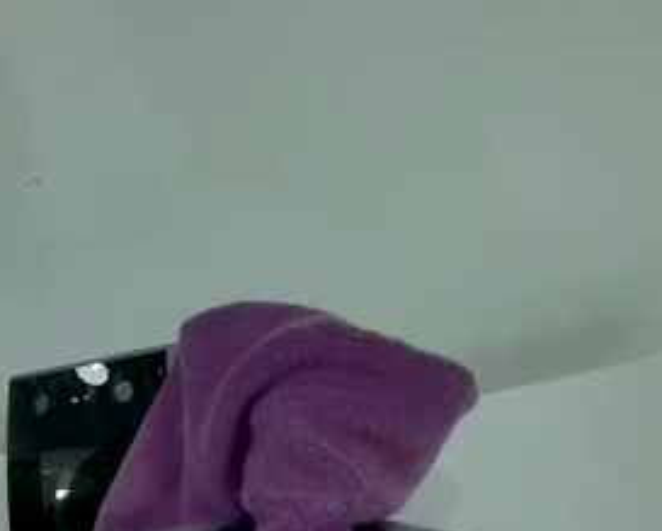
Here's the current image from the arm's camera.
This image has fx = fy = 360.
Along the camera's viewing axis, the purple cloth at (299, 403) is 93 mm out.
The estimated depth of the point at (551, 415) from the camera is 208 mm.
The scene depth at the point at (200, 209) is 269 mm.
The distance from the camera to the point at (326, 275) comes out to 306 mm.
